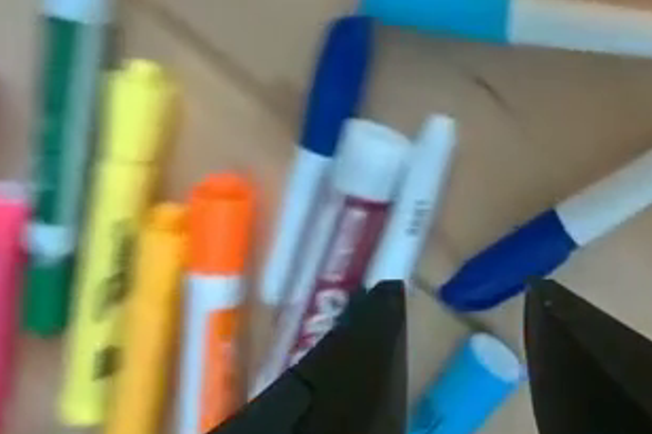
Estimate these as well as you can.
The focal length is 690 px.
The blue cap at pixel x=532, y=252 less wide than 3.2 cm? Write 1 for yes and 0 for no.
1
